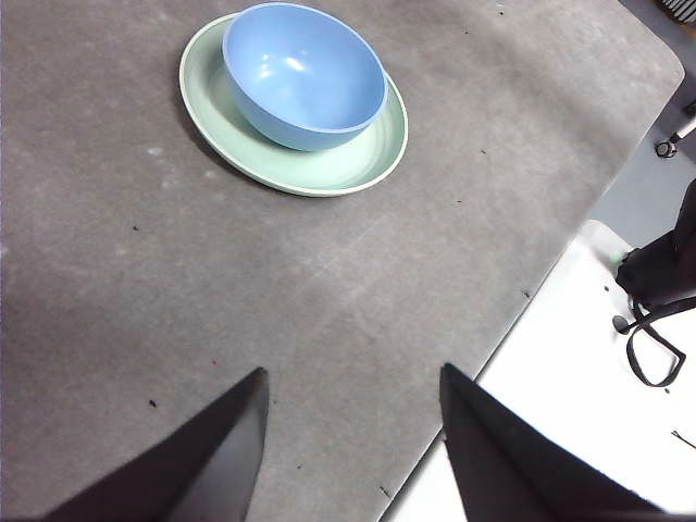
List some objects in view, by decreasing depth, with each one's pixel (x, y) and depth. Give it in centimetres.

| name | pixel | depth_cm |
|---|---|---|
| blue bowl | [301, 76] | 45.6 |
| light green plate | [362, 162] | 44.3 |

